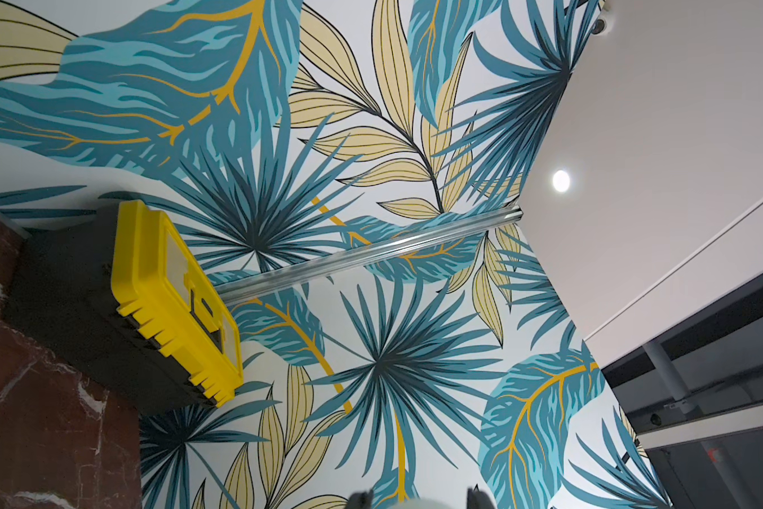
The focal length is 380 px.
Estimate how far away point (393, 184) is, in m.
0.80
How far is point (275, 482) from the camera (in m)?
0.73
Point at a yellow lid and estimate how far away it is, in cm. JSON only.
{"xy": [164, 292], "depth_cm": 51.8}
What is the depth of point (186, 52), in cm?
46.1
